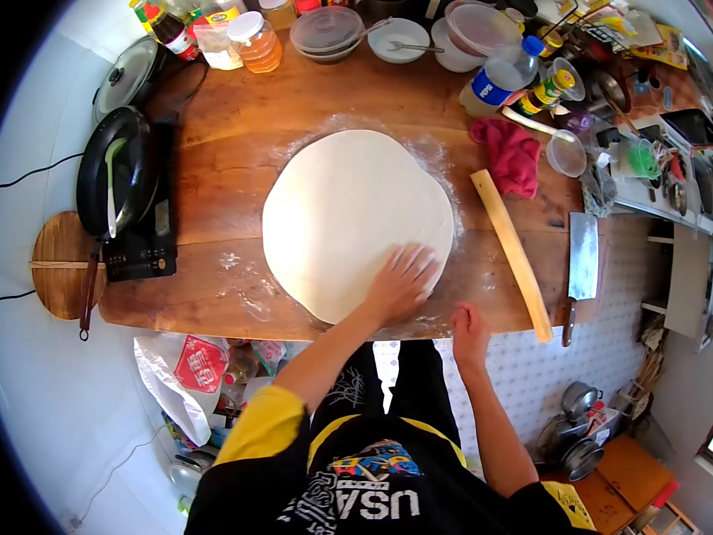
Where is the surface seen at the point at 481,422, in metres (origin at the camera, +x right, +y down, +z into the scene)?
(0.188, 0.244, 0.346)

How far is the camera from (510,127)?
1.527 feet

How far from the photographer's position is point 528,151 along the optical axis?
0.480 meters

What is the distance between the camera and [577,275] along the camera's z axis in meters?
0.514

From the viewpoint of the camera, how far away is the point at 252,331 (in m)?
0.563

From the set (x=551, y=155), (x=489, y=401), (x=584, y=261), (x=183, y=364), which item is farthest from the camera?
(x=183, y=364)

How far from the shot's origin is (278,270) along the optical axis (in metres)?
0.537

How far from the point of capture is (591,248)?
19.89 inches

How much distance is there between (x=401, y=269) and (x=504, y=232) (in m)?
0.220

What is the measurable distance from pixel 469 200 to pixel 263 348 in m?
0.996

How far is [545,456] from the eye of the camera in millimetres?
1243

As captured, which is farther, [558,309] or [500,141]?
[558,309]

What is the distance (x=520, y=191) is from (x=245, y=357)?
3.910ft

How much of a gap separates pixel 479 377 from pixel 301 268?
0.379m

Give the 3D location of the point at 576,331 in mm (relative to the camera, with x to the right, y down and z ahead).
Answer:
(1283, 383, 1200)

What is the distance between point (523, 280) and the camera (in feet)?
1.623

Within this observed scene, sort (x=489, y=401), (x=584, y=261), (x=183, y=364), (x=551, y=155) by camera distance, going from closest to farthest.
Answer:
(x=489, y=401) < (x=551, y=155) < (x=584, y=261) < (x=183, y=364)

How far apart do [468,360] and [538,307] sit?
0.243 m

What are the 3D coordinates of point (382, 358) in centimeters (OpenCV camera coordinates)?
(11.9, 44.4, 128.5)

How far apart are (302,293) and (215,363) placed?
567 millimetres

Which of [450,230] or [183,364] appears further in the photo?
[183,364]

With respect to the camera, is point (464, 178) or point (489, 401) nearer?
point (489, 401)

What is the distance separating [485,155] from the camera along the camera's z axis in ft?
1.581
